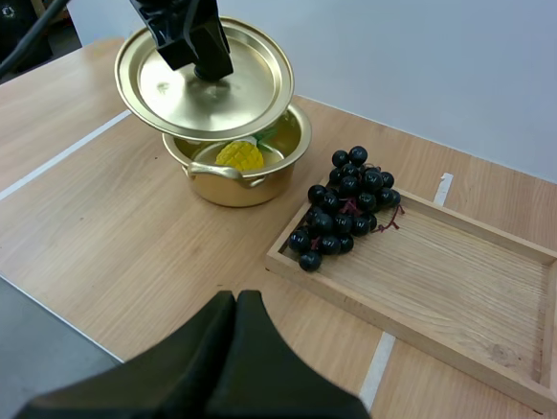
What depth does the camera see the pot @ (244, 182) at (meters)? Close to 0.374 m.
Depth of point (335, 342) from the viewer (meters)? Depth: 0.331 m.
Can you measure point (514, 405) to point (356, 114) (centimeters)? About 41.4 cm.
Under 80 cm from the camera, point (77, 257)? Yes
